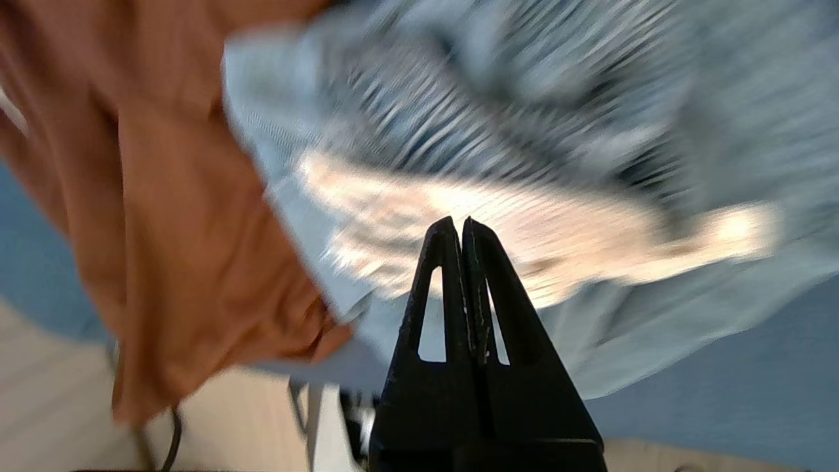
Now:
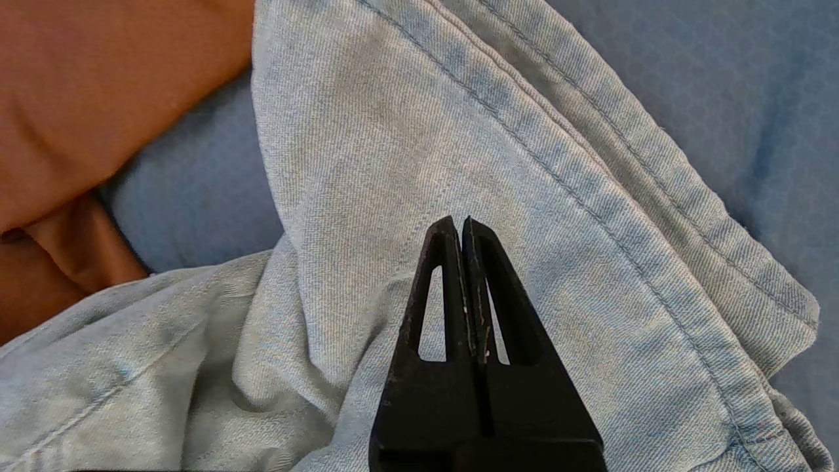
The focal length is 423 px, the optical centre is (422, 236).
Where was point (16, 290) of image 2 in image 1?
[226, 147]
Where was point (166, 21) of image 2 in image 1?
out of view
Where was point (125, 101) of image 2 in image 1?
out of view
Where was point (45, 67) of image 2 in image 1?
out of view
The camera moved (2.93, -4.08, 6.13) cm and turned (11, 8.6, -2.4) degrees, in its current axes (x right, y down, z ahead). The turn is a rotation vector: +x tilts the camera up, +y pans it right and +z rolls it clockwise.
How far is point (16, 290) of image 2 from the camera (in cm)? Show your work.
In image 1: (226, 147)
Lens distortion: small
Without the rotation = (226, 147) rotated by (-11, -8.6, 2.4) degrees = (151, 216)
Shift in x = 151 − 16 = 135 px
Pixels from centre = 151 − 422 = -271 px
Depth = (focal length × move right − pixels from centre × move ahead) ÷ shift = (423 × 2.93 − (-271) × 6.13) ÷ 135 = (1239.39 − (-1661.23)) ÷ 135 = 2900.62 ÷ 135 = 21.5 cm
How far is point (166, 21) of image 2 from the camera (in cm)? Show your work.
In image 1: out of view, so can't triangulate
Estimated depth ≈ 17.1 cm
